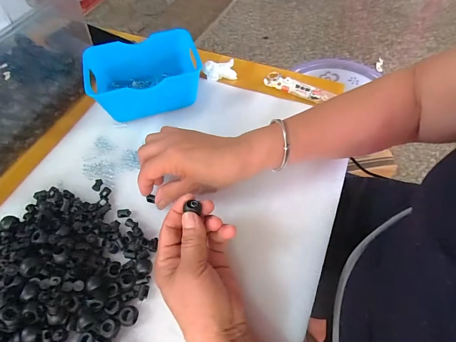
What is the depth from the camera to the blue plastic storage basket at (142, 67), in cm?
42.6
